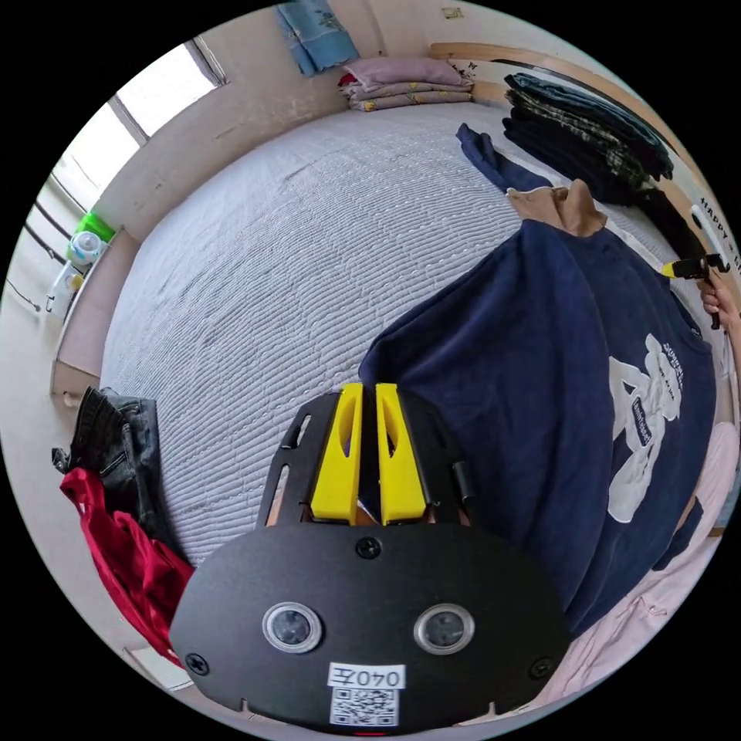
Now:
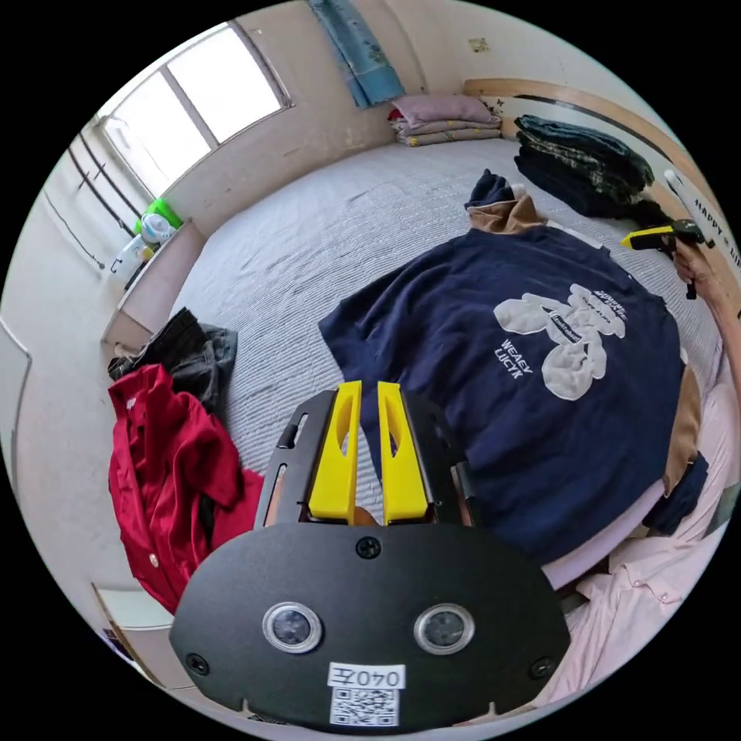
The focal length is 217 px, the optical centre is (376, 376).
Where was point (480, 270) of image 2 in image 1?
[496, 302]
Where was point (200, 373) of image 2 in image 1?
[126, 482]
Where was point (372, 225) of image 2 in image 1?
[311, 214]
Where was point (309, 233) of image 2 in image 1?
[231, 234]
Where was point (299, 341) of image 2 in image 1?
[219, 439]
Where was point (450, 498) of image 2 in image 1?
on the gripper
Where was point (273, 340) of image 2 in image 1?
[190, 428]
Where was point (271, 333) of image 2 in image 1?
[187, 416]
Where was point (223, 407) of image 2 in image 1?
[166, 512]
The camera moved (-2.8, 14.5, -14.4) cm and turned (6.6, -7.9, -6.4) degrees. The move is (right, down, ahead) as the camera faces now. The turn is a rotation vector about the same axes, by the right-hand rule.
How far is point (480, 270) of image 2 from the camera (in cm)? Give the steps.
Same point in image 1: (496, 302)
Lens distortion: too large to triangulate
Depth by eye: about 32.3 cm
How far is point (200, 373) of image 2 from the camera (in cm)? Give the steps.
Same point in image 1: (126, 482)
Lens distortion: too large to triangulate
Depth by eye: about 34.2 cm
